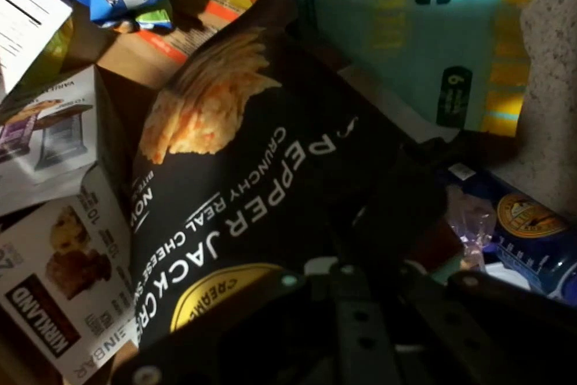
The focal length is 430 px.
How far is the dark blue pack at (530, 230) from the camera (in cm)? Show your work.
Actual size ≈ 9.4 cm
Endpoints: (511, 268), (544, 206)
Size in pixels = √((544 − 511)² + (268 − 206)²) = 70 px
Depth = focal length × actual size / size in pixels = 430 × 9.4 / 70 = 57.7 cm
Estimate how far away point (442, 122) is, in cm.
28.8
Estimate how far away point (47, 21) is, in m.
0.330
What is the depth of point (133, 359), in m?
0.091
